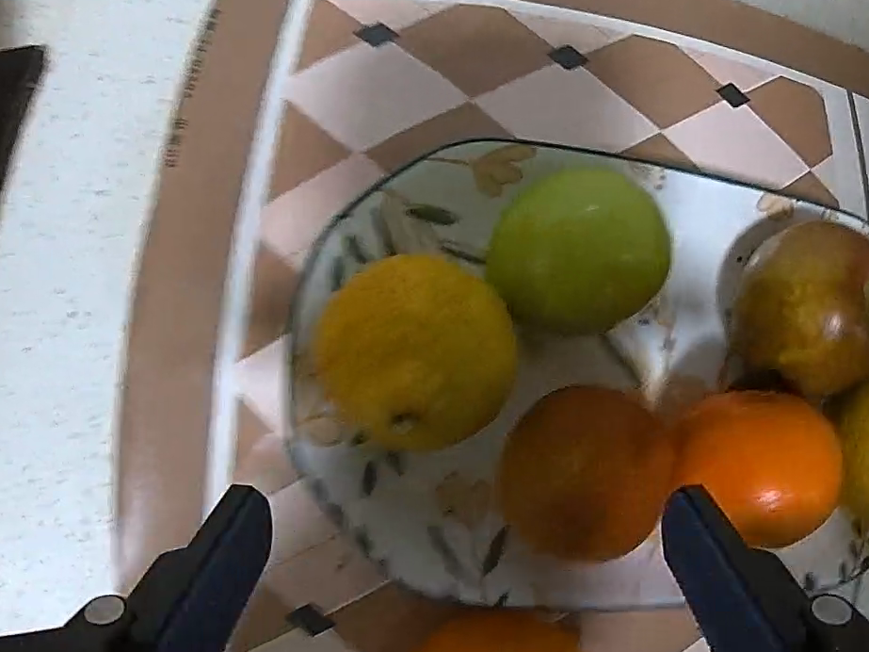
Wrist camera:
If you subtract the horizontal image position of the green fruit @ (577, 255) from that of the lemon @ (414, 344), measured from the left edge, is the result positive?
no

Which is nearer the right edge of the frame, the lemon or the green fruit @ (577, 255)?
the green fruit

